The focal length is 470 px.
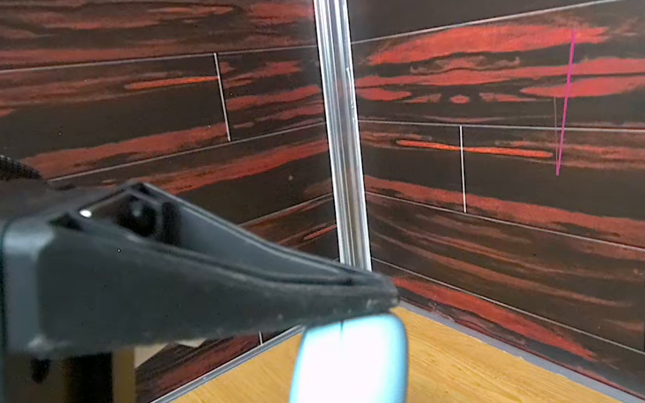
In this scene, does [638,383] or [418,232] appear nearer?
[638,383]

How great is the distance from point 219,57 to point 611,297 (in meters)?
0.546

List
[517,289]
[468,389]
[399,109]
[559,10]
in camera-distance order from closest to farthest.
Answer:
[559,10] < [468,389] < [517,289] < [399,109]

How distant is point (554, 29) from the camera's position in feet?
1.533

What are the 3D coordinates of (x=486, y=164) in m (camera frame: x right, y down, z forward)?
(0.203, -0.042, 0.569)

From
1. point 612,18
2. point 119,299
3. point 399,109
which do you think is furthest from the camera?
point 399,109

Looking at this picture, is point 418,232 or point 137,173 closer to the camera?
point 137,173

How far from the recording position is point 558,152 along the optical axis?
49.2 centimetres

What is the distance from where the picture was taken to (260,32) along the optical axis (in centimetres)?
67.8

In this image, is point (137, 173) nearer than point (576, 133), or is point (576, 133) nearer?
point (576, 133)

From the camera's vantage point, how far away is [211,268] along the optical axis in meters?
0.091

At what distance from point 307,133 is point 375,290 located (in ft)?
2.148

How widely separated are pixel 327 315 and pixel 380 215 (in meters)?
0.656

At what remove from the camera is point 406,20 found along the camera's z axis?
61.9cm

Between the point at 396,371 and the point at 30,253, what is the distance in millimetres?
72

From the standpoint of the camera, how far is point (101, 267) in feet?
0.271

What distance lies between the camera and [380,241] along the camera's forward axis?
30.27 inches

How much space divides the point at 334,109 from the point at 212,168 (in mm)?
210

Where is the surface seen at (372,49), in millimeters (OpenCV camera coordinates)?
(75, -203, 682)

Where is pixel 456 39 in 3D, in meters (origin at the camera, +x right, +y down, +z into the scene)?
(0.163, -0.180, 0.565)

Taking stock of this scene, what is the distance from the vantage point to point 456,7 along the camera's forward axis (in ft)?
1.822

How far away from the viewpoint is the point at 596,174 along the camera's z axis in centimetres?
46.5

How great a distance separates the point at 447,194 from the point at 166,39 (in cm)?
40.2
